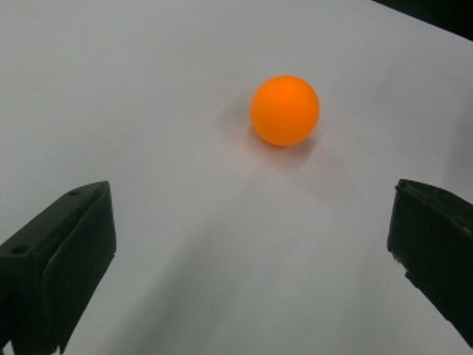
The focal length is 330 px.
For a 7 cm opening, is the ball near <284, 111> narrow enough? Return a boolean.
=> True
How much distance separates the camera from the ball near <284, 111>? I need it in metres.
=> 0.172
